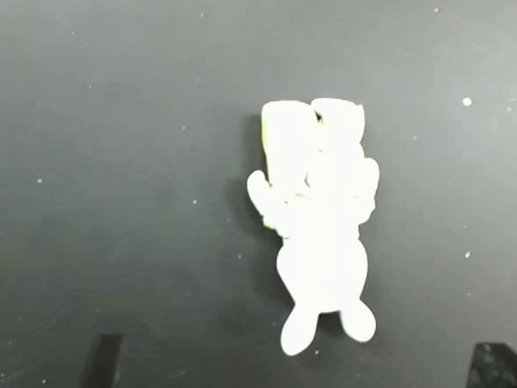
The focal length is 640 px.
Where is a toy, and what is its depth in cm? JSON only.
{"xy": [323, 234], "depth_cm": 23.8}
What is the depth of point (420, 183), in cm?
25.7
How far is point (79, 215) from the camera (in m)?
0.271
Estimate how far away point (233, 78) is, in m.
0.255
